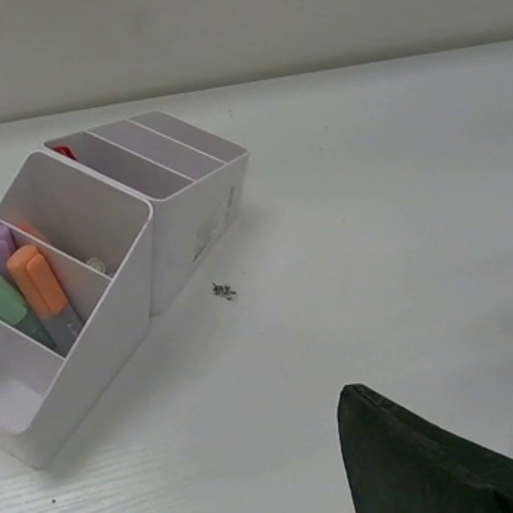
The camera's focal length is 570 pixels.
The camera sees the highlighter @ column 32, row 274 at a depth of thirty-five centimetres.
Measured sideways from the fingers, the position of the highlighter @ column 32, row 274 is nine centimetres left.
